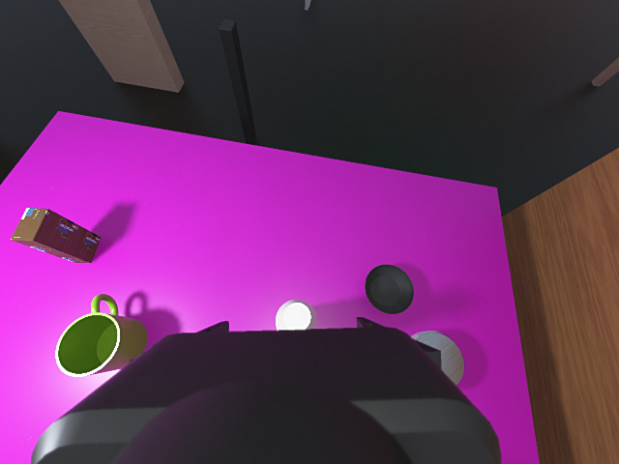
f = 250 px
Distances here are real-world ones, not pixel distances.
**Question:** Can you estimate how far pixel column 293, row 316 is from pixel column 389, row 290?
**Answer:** 0.24 m

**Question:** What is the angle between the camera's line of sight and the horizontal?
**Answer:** 67 degrees

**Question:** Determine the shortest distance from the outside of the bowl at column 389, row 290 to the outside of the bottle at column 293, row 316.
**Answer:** 0.10 m

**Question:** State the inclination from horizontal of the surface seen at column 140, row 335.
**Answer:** 88 degrees

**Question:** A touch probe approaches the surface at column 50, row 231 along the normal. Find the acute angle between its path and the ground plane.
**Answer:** 0 degrees

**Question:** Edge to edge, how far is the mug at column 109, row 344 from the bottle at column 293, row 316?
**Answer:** 0.21 m

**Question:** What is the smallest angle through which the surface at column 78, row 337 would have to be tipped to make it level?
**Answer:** 89 degrees

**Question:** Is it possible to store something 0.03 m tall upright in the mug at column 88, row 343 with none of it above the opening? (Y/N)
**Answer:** Y

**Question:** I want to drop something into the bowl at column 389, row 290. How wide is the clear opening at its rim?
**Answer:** 0.08 m

